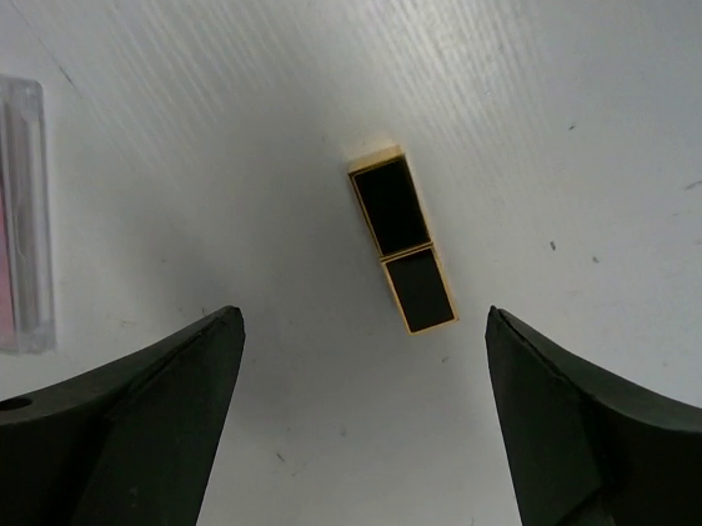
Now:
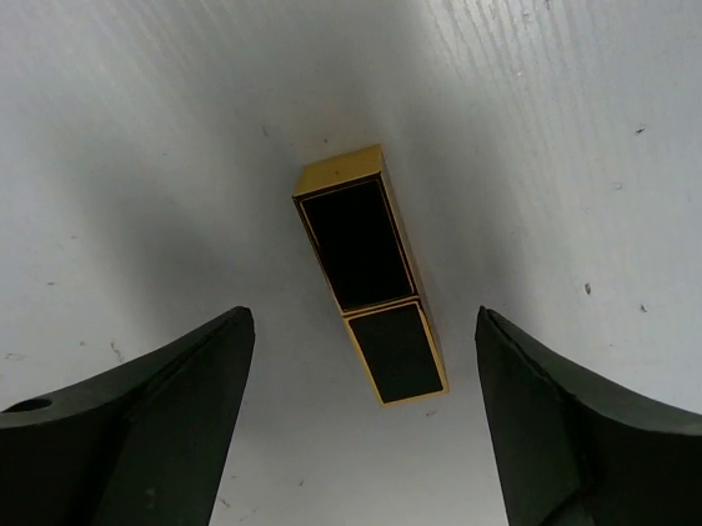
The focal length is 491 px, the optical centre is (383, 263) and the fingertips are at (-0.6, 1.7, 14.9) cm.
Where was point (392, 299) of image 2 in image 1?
[416, 244]
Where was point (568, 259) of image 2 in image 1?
[536, 223]
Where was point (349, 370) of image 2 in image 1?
[383, 306]
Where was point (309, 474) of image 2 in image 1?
[349, 421]
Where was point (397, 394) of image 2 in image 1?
[422, 324]
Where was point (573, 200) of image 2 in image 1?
[534, 179]
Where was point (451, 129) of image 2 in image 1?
[446, 131]
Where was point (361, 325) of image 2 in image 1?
[394, 267]
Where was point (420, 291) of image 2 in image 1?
[432, 240]
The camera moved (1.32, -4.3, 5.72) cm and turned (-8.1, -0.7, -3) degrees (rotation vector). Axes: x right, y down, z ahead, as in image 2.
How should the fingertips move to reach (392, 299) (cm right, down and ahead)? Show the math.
Same point in image 1: (416, 244)
Lens distortion: small
Without the rotation = (416, 244) rotated by (8.1, 0.7, 3) degrees = (425, 176)
Parallax in y = 176 - 299 = -123 px
Pixels from centre = 176 - 263 = -87 px
Depth = (focal length · move down - pixels from centre · move ahead) / parallax = (491 · (-4.3) - (-87) · 5.72) / (-123) = (-2111.3 - (-497.64)) / (-123) = -1613.66 / (-123) = 13.1 cm
Right of the camera = (x - centre x) · depth / focal length = (392 - 383) · 13.1 / 491 = 0.2 cm
Down from the camera = (y - centre y) · depth / focal length = (299 - 263) · 13.1 / 491 = 1.0 cm
Offset = (right, down, depth) - fingertips = (0.2, 1.0, 13.1) - (-0.6, 1.7, 14.9) = (0.8, -0.7, -1.8) cm
If I closed now, would that point be between the fingertips? no
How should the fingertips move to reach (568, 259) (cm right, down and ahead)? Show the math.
Same point in image 1: (536, 223)
Lens distortion: small
Without the rotation = (536, 223) rotated by (8.1, 0.7, 3) degrees = (550, 160)
Parallax in y = 160 - 259 = -99 px
Pixels from centre = 160 - 263 = -103 px
Depth = (focal length · move down - pixels from centre · move ahead) / parallax = (491 · (-4.3) - (-103) · 5.72) / (-99) = (-2111.3 - (-589.16)) / (-99) = -1522.14 / (-99) = 15.4 cm
Right of the camera = (x - centre x) · depth / focal length = (568 - 383) · 15.4 / 491 = 5.8 cm
Down from the camera = (y - centre y) · depth / focal length = (259 - 263) · 15.4 / 491 = -0.1 cm
Offset = (right, down, depth) - fingertips = (5.8, -0.1, 15.4) - (-0.6, 1.7, 14.9) = (6.4, -1.8, 0.5) cm
If I closed now, would that point be between the fingertips? no
